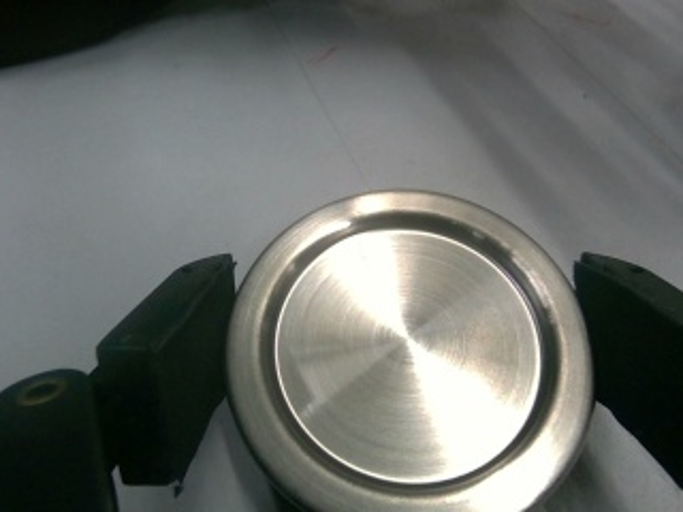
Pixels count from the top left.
Depth-wise, the surface at x=677, y=459 or the surface at x=494, y=52: which comes first?
(A) the surface at x=677, y=459
(B) the surface at x=494, y=52
A
The surface at x=182, y=370 is how far from the camera?
(A) 0.04 meters
(B) 0.07 meters
(C) 0.03 meters
(D) 0.02 meters
B
From this vantage point, how far off is the surface at x=131, y=109?
(A) 0.15 meters
(B) 0.10 meters
A
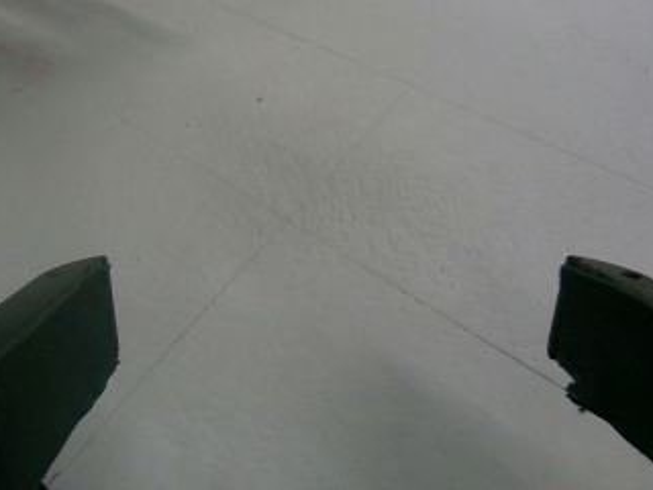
Depth-wise, the surface at x=168, y=460 or the surface at x=376, y=123: which comes first?
(A) the surface at x=168, y=460
(B) the surface at x=376, y=123
A
The surface at x=364, y=250 is how far from the camera?
(A) 0.08 meters
(B) 0.11 meters
(C) 0.16 meters
(D) 0.23 meters
C
From this vantage point, how far off is the surface at x=490, y=184?
(A) 0.18 meters
(B) 0.12 meters
A
